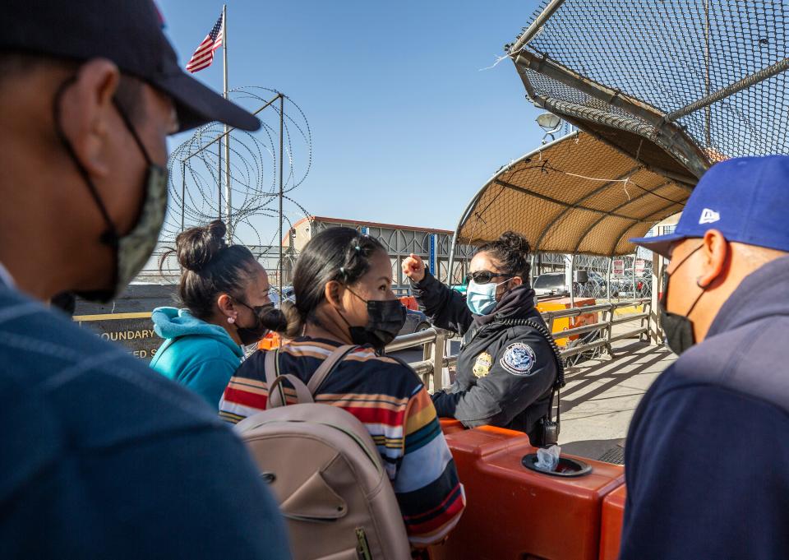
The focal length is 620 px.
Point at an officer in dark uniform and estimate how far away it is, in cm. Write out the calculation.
Position in the image: (493, 340)
Edges: (477, 252), (534, 444)
Size in pixels = sqrt((534 - 477)^2 + (444 - 252)^2) = 200 px
Physical size ≈ 70.5 cm
Distance from the camera = focal length * physical size / size in pixels = 620 * 70.5 / 200 = 218.6 cm
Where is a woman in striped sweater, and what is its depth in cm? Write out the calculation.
Position in the image: (362, 373)
Edges: (301, 255), (444, 536)
Size in pixels = sqrt((444 - 301)^2 + (536 - 255)^2) = 315 px
Physical size ≈ 70.2 cm
Distance from the camera = focal length * physical size / size in pixels = 620 * 70.2 / 315 = 138.2 cm
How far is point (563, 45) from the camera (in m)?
2.325
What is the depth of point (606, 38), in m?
2.270
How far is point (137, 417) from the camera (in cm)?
73.0
